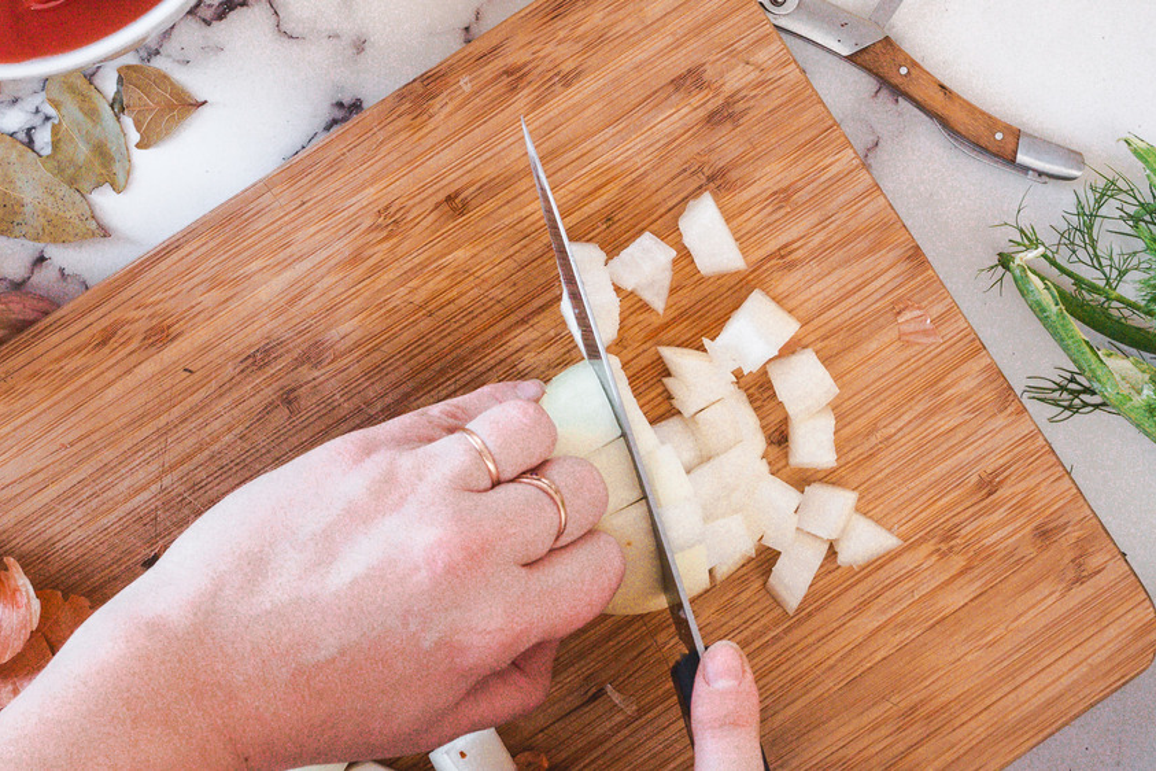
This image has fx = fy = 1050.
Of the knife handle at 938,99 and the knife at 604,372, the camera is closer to the knife.
